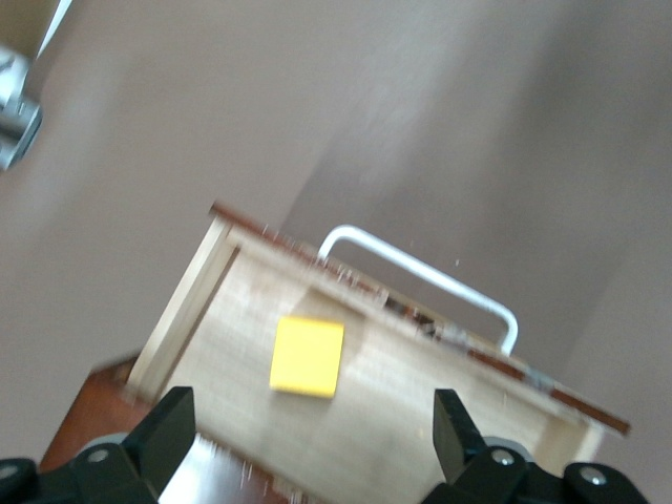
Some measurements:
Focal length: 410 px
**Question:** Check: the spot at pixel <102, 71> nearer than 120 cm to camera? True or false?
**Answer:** true

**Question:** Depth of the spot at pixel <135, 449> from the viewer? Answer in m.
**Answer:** about 0.113 m

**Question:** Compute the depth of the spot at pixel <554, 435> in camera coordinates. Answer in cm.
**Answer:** about 30.2 cm

